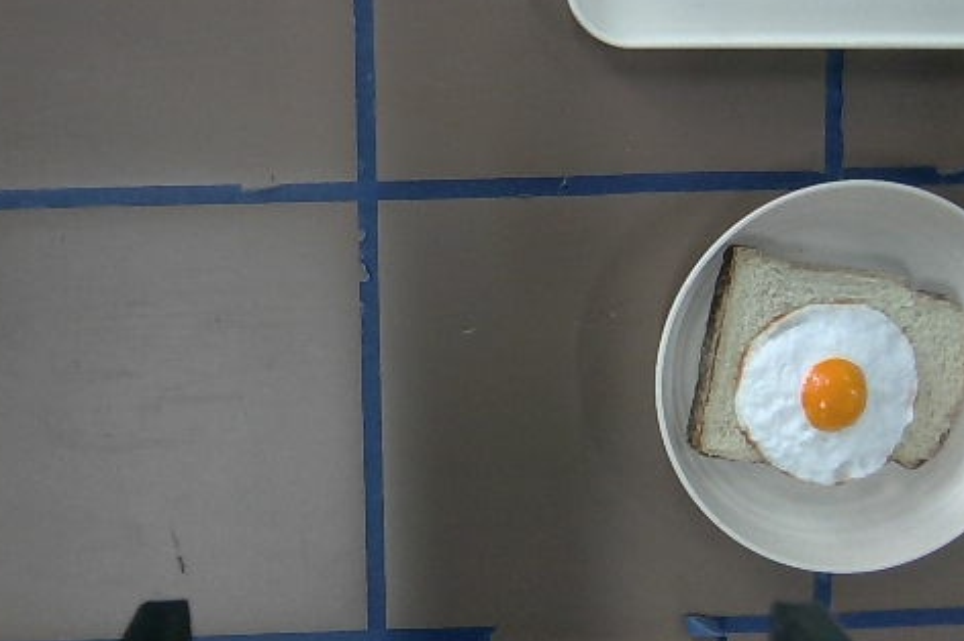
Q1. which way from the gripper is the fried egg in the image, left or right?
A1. right

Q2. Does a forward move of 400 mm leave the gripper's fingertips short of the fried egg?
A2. No

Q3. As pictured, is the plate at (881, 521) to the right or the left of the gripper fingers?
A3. right

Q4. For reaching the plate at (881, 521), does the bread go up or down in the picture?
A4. down

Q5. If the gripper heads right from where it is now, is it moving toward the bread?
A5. Yes

